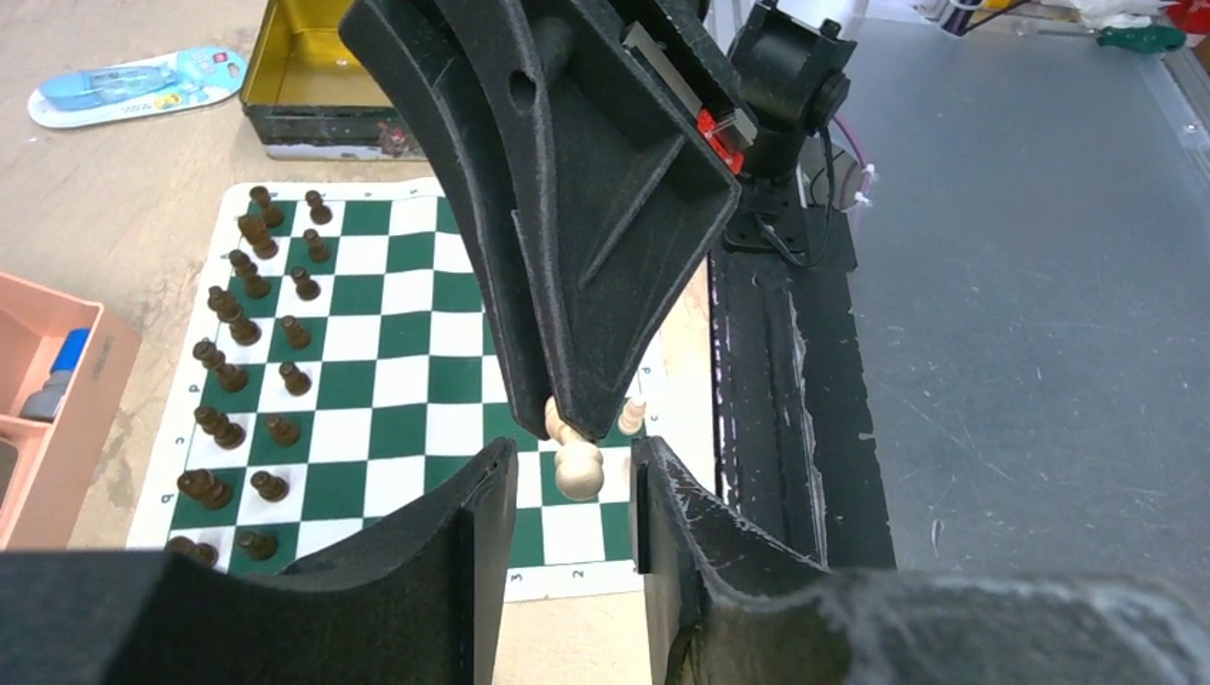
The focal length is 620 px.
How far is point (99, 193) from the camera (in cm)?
47.6
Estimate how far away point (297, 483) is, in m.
0.382
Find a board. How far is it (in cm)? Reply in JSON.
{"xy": [401, 410], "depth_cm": 41.2}
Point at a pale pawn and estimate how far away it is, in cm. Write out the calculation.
Pixel: (577, 457)
Opposite edges: (580, 443), (580, 500)
Size in pixels = 500 − 443 = 57 px
Real size ≈ 1.3 cm
Distance from the camera = focal length × real size ÷ size in pixels = 620 × 1.3 ÷ 57 = 14.1 cm
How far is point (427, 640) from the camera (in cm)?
7.2
